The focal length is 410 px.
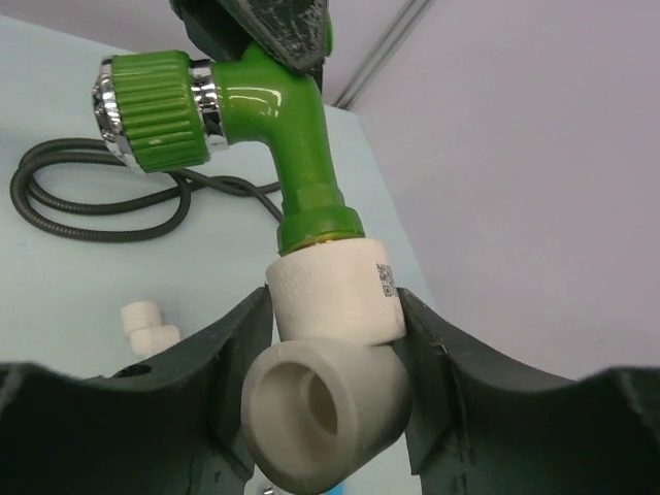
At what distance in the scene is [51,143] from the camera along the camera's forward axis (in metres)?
0.470

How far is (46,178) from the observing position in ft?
1.505

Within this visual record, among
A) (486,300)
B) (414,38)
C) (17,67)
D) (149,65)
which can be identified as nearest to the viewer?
(149,65)

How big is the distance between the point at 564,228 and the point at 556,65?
0.234 m

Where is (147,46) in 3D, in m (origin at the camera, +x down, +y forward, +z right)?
(-0.349, 0.685, -0.320)

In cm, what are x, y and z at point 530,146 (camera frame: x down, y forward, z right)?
(-15.4, 60.0, 29.4)

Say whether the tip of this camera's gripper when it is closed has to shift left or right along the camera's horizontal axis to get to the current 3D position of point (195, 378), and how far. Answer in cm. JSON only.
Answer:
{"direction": "left", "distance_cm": 2.4}

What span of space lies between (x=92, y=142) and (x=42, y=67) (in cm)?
13.9

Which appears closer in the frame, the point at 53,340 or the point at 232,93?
the point at 232,93

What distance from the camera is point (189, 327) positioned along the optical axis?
466 mm

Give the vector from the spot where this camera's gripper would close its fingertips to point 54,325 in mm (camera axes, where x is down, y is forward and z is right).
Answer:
(57, 244, -275)

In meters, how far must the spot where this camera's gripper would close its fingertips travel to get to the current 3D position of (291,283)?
0.036

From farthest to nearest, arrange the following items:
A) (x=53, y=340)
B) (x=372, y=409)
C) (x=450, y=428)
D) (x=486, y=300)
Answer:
(x=486, y=300) > (x=53, y=340) > (x=372, y=409) > (x=450, y=428)

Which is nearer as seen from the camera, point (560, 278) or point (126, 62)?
point (126, 62)

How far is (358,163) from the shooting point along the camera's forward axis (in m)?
0.819

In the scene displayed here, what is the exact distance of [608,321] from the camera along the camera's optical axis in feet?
1.697

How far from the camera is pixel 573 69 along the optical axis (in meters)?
0.553

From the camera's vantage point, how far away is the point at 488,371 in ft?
0.242

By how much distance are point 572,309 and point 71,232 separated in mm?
635

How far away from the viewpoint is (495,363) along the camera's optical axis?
0.080m

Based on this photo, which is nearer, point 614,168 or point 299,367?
point 299,367

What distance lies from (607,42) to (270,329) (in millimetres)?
615

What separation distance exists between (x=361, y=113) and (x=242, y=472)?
0.879 meters

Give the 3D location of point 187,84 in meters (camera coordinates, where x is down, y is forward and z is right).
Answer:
(-0.051, 0.124, -0.046)

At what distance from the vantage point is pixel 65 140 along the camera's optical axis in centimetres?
48.3

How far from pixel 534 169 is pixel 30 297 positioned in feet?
2.142

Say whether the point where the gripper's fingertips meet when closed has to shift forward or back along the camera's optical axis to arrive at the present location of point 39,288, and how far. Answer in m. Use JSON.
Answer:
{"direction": "forward", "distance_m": 0.253}
